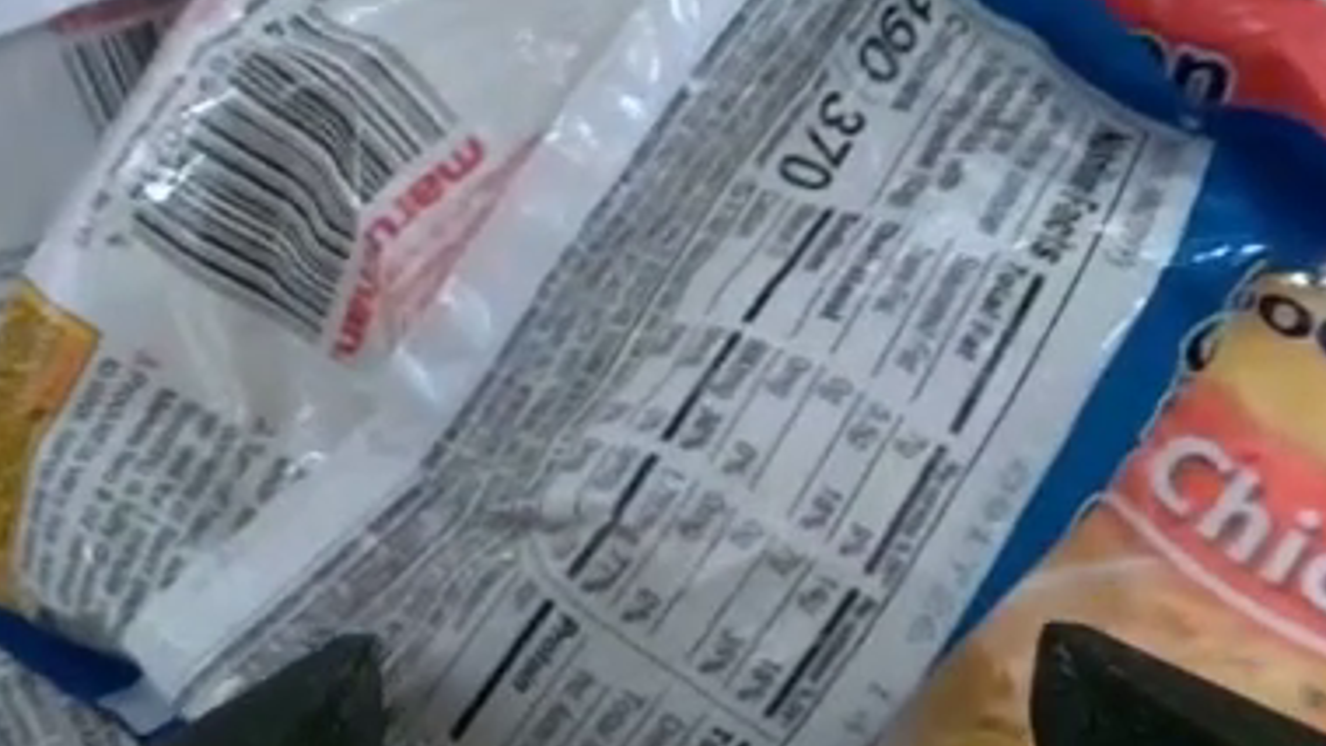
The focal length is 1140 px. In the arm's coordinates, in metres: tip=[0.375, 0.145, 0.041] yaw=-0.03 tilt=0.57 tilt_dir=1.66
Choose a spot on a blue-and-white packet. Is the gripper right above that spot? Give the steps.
Blue-and-white packet: at (638, 464)
Going straight down, the gripper lands at: (711, 694)
Gap right in the image ~ -0.007 m
Gap up in the image ~ 0.019 m
Image right, in the arm's axes = (cos(yaw), sin(yaw)) = (cos(-0.03), sin(-0.03)) = (1.000, -0.030)
Image up, in the arm's axes = (-sin(yaw), cos(yaw)) = (0.030, 1.000)
Move = gap right * image right + gap up * image up = -0.007 * (1.000, -0.030) + 0.019 * (0.030, 1.000) = (-0.006, 0.019) m
Goal = tip + move = (0.375, 0.145) + (-0.006, 0.019) = (0.369, 0.164) m
Length of the move = sqrt((-0.006)**2 + 0.019**2) = 0.01992 m
Lined up (within 0.02 m)? 0.01992 < 0.02, so yes
